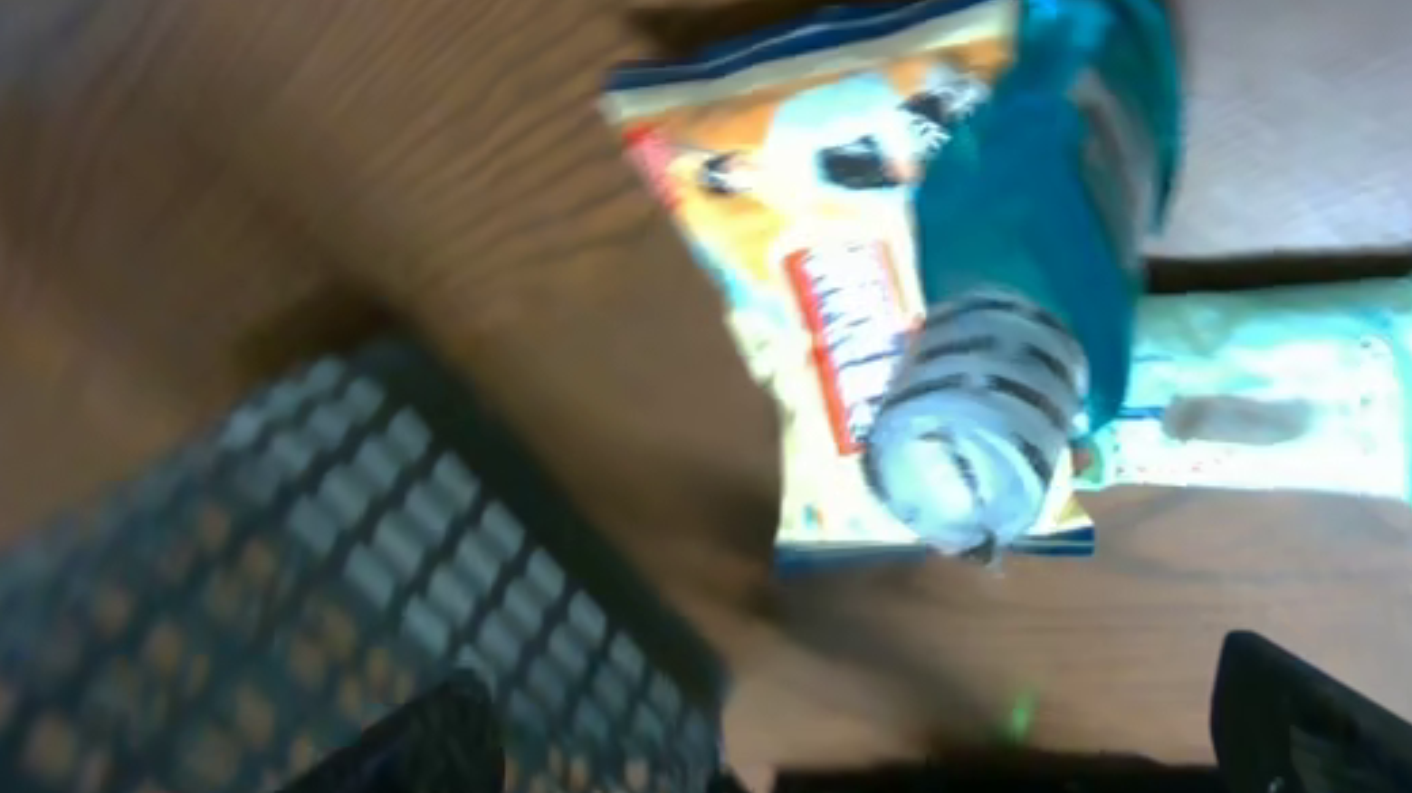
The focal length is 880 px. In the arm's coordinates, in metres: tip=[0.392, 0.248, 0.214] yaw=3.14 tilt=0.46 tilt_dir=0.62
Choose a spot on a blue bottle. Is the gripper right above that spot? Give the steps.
Blue bottle: at (1052, 169)
Spot straight below the gripper: (980, 396)
Error right in the image ≈ -0.001 m
Error up in the image ≈ 0.017 m
Image right, in the arm's axes = (cos(yaw), sin(yaw)) = (cos(3.14), sin(3.14)) = (-1.000, 0.002)
Image up, in the arm's axes = (-sin(yaw), cos(yaw)) = (-0.002, -1.000)
Move = error right × image right + error up × image up = -0.001 × (-1.000, 0.002) + 0.017 × (-0.002, -1.000) = (0.001, -0.017) m
New position = tip + move = (0.392, 0.248) + (0.001, -0.017) = (0.393, 0.231) m
Length of the move = √(0.001² + (-0.017)²) = 0.017 m
Lined up (within 0.02 m)? 0.017 < 0.02, so yes
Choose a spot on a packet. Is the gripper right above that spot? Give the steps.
Packet: at (780, 128)
Spot straight below the gripper: (980, 396)
Error right in the image ≈ -0.097 m
Error up in the image ≈ -0.020 m (measured parallel to the ground, though from here the point appears above the landing spot)
Image right, in the arm's axes = (cos(yaw), sin(yaw)) = (cos(3.14), sin(3.14)) = (-1.000, 0.002)
Image up, in the arm's axes = (-sin(yaw), cos(yaw)) = (-0.002, -1.000)
Move = error right × image right + error up × image up = -0.097 × (-1.000, 0.002) + (-0.020) × (-0.002, -1.000) = (0.097, 0.020) m
New position = tip + move = (0.392, 0.248) + (0.097, 0.020) = (0.489, 0.268) m
Length of the move = √(0.097² + 0.020²) = 0.099 m
Lined up (within 0.02 m)? 0.099 ≥ 0.02, so no
